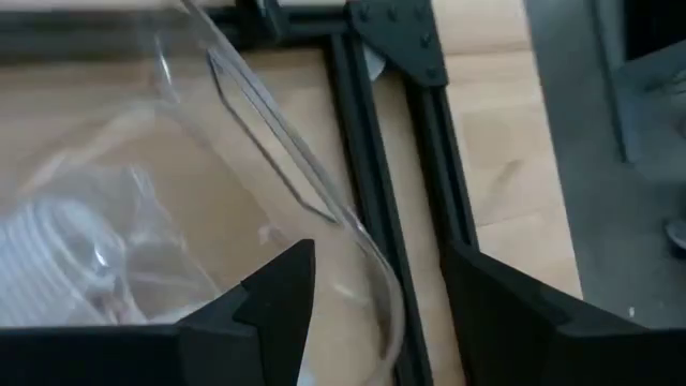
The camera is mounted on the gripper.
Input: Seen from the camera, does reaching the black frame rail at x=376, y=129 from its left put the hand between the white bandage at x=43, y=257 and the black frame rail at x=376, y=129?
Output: yes
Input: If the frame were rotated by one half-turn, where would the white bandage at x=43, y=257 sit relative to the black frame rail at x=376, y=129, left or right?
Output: right
